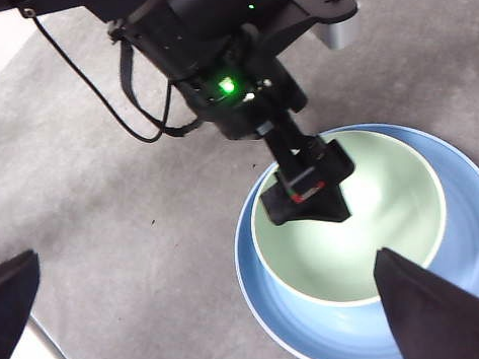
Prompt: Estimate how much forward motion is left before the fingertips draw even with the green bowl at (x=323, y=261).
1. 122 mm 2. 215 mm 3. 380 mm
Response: 2. 215 mm

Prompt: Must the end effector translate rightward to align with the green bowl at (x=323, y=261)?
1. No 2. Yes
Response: 2. Yes

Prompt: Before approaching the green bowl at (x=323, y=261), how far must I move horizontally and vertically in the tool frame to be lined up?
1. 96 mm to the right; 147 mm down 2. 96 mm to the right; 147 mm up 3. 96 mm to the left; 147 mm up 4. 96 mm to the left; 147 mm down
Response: 1. 96 mm to the right; 147 mm down

